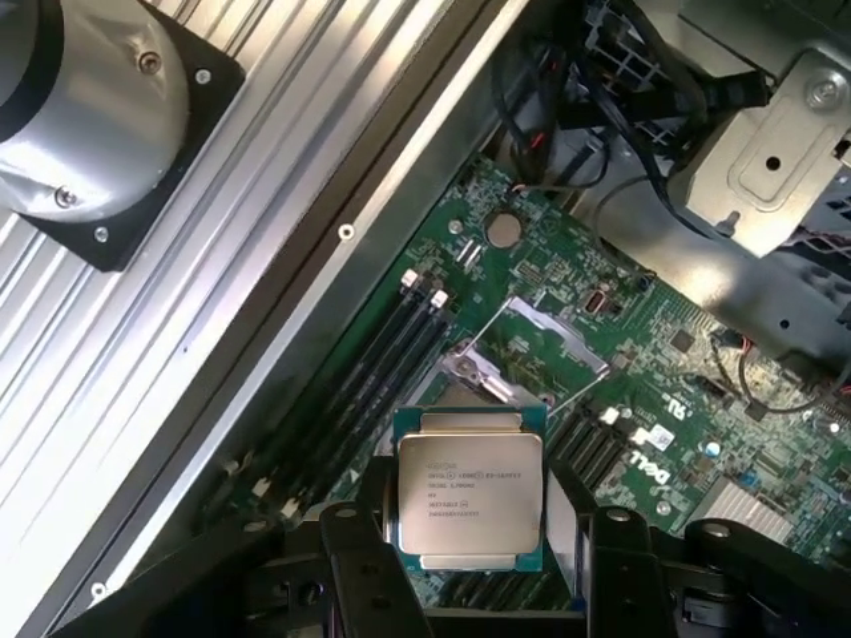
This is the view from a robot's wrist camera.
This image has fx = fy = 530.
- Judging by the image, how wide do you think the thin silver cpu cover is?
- Roughly 3.7cm.
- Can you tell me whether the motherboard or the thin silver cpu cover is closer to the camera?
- The thin silver cpu cover.
